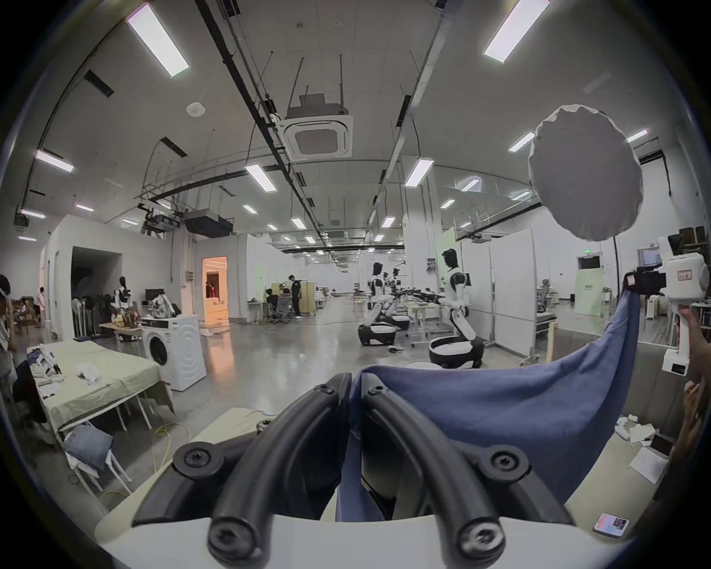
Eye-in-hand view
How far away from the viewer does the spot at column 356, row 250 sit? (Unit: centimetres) roughly 835.5 centimetres
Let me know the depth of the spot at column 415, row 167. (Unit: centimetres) roughly 373.0 centimetres
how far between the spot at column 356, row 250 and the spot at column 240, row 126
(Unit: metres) roughly 6.025 metres
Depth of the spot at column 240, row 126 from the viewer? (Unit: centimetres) roughly 372.6 centimetres
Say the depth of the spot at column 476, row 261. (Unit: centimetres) roughly 358.5 centimetres
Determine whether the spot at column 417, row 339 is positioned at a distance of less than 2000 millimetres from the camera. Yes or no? no
